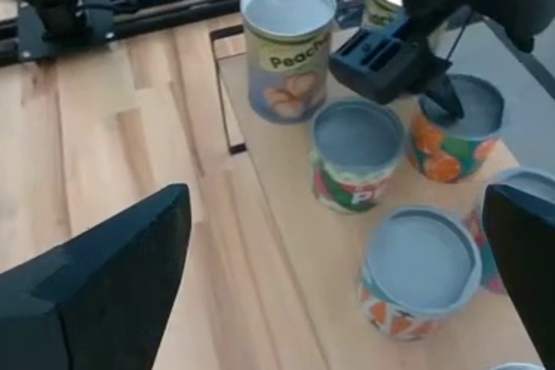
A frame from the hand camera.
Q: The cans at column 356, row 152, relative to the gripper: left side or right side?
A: Looks like right.
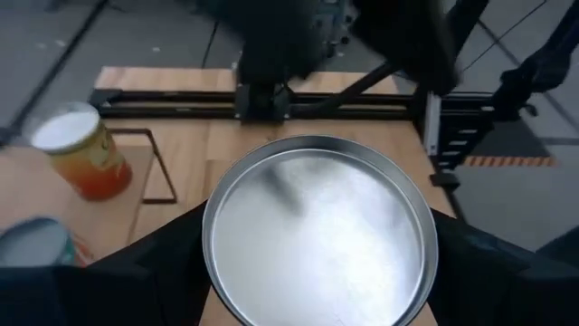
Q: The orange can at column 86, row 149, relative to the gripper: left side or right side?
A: Looks like left.
